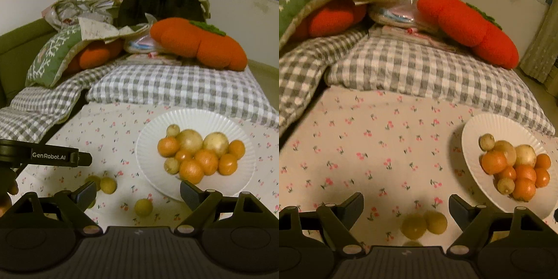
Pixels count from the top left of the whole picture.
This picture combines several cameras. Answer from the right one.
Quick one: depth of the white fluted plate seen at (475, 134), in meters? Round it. 0.30
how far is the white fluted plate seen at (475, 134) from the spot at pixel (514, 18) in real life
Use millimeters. 2302
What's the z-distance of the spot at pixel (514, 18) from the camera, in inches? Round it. 65
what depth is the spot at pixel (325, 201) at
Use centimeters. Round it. 20
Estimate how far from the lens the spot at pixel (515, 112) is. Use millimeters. 408
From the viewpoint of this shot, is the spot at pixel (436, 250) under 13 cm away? Yes.
